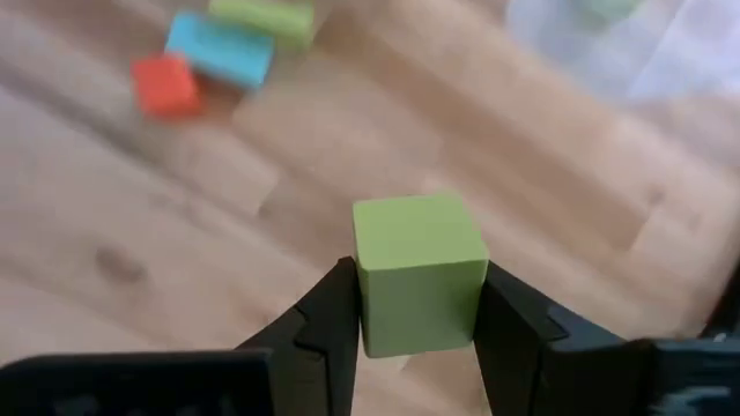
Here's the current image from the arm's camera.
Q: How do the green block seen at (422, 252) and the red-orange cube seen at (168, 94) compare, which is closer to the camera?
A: The green block, by the look of it.
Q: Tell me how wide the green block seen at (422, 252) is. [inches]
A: It measures about 1.1 in.
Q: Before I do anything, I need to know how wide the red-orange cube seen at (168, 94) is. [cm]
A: It's about 3.5 cm across.
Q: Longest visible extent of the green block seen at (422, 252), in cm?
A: I make the green block seen at (422, 252) about 3.9 cm.
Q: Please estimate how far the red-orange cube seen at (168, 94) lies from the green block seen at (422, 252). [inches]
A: Best guess: 8.5 in.
